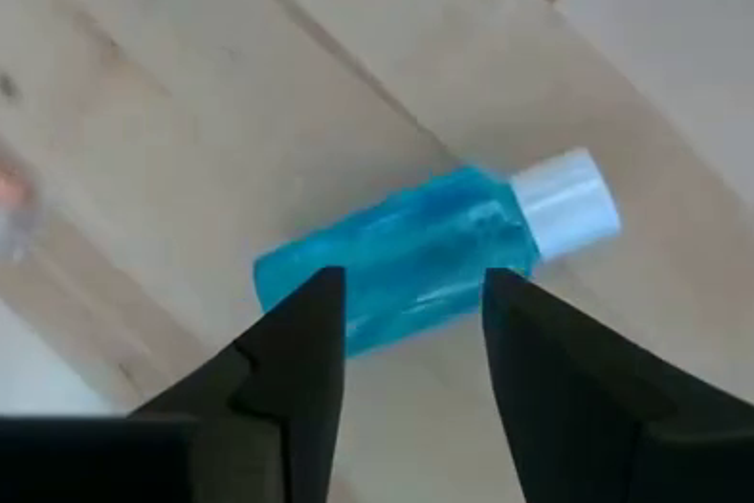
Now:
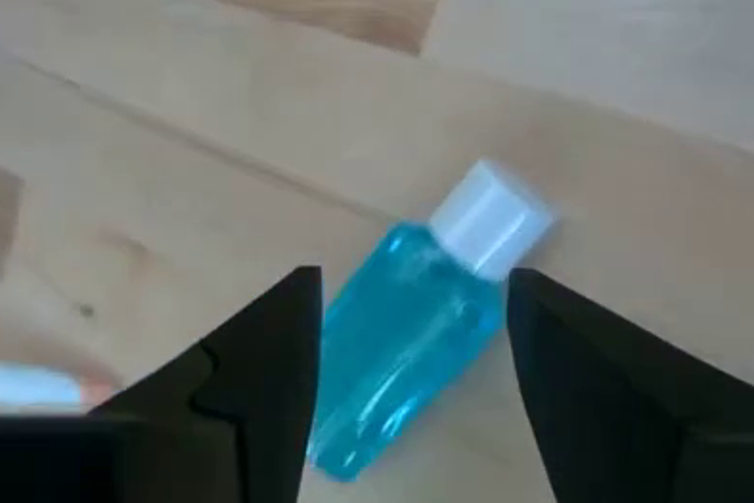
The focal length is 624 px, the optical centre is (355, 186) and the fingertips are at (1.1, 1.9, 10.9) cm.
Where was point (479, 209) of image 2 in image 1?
[568, 195]
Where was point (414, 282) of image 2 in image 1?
[477, 235]
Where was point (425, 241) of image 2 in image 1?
[504, 203]
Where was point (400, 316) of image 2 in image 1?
[448, 259]
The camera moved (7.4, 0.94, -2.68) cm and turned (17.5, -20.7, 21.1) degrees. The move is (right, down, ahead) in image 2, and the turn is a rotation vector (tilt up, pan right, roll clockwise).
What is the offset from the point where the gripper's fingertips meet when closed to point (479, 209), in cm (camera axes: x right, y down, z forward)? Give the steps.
Same point in image 1: (568, 195)
Lens distortion: small
Corrected for the turn = (568, 195) rotated by (-17.5, 20.7, -21.1) degrees = (906, 264)
Shift in x = 906 − 479 = 427 px
Pixels from centre = 906 − 355 = 551 px
Depth = (focal length × move right − pixels from centre × move ahead) ÷ shift = (624 × 7.4 − 551 × (-2.68)) ÷ 427 = (4617.6 − (-1476.68)) ÷ 427 = 6094.28 ÷ 427 = 14.3 cm
Right of the camera = (x − centre x) × depth ÷ focal length = (479 − 355) × 14.3 ÷ 624 = 2.8 cm
Down from the camera = (y − centre y) × depth ÷ focal length = (209 − 186) × 14.3 ÷ 624 = 0.5 cm
Offset = (right, down, depth) − fingertips = (2.8, 0.5, 14.3) − (1.1, 1.9, 10.9) = (1.7, -1.4, 3.4) cm
Between the fingers? no
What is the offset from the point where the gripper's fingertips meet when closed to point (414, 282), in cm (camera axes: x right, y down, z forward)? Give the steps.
Same point in image 1: (477, 235)
Lens distortion: small
Corrected for the turn = (477, 235) rotated by (-17.5, 20.7, -21.1) degrees = (809, 352)
Shift in x = 809 − 414 = 395 px
Pixels from centre = 809 − 355 = 454 px
Depth = (focal length × move right − pixels from centre × move ahead) ÷ shift = (624 × 7.4 − 454 × (-2.68)) ÷ 395 = (4617.6 − (-1216.72)) ÷ 395 = 5834.32 ÷ 395 = 14.8 cm
Right of the camera = (x − centre x) × depth ÷ focal length = (414 − 355) × 14.8 ÷ 624 = 1.4 cm
Down from the camera = (y − centre y) × depth ÷ focal length = (282 − 186) × 14.8 ÷ 624 = 2.3 cm
Offset = (right, down, depth) − fingertips = (1.4, 2.3, 14.8) − (1.1, 1.9, 10.9) = (0.3, 0.4, 3.9) cm
Between the fingers? no
